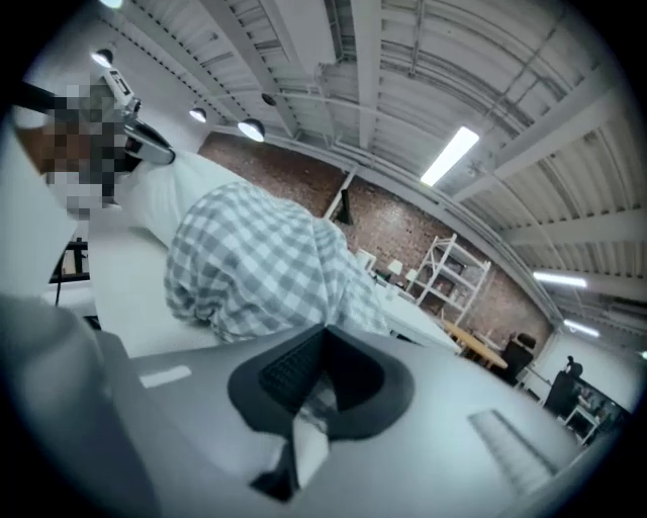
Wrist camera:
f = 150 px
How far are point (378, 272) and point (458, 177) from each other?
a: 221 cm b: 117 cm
a
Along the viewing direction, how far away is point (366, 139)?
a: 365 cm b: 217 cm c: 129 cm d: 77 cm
b
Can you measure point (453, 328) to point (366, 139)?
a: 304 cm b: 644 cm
a
